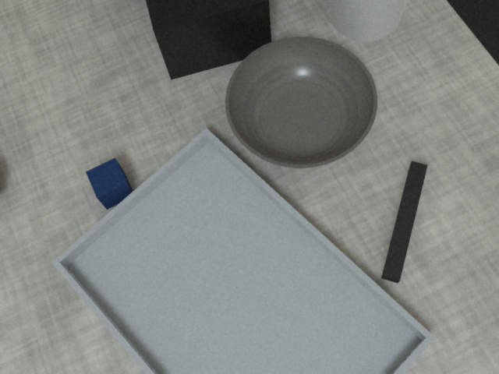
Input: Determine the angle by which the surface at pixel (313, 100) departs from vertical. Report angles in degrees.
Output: 90 degrees
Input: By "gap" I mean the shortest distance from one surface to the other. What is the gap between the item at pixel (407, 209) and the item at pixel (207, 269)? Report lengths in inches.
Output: 0.4 inches
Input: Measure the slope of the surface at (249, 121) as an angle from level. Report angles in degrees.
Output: 41 degrees
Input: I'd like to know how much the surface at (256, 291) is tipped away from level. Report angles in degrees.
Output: 0 degrees
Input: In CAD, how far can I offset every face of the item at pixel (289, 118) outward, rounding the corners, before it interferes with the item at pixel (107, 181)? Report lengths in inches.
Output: 3.8 inches
